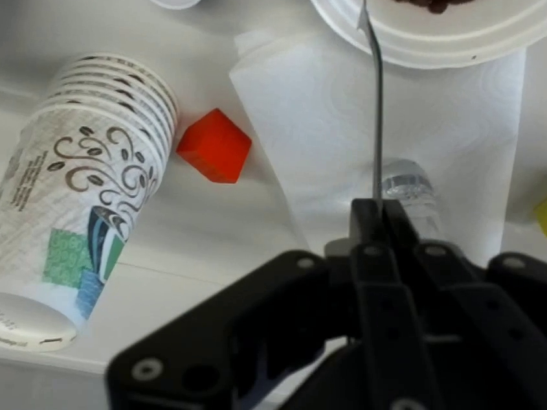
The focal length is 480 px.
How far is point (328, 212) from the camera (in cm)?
41.3
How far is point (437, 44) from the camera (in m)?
0.28
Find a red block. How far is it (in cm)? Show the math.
Position in the image: (214, 146)
Opposite edges: (191, 125), (242, 168)
Span in pixels = √((242 − 191)² + (168 − 125)²) = 67 px
Actual span ≈ 4.9 cm
Depth = focal length × actual span ÷ span in pixels = 480 × 4.9 ÷ 67 = 35.1 cm
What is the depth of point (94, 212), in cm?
24.7
